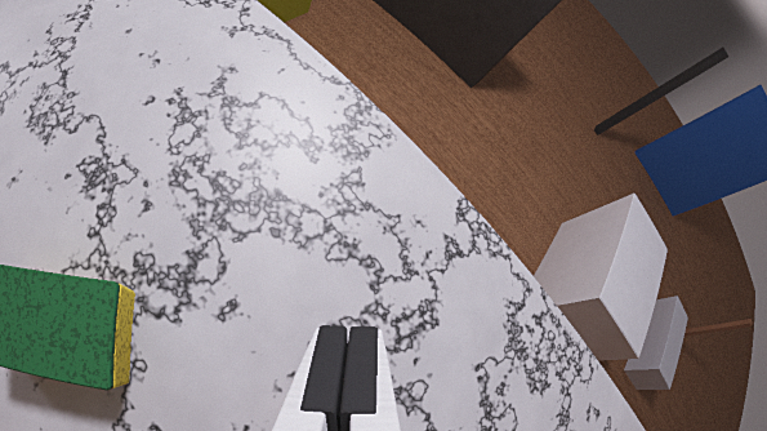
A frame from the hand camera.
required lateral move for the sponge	left
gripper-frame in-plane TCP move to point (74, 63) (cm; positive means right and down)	-26.2, -14.8
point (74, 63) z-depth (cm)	21.2
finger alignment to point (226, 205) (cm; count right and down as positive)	-9.9, -1.2
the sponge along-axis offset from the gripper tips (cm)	1.8
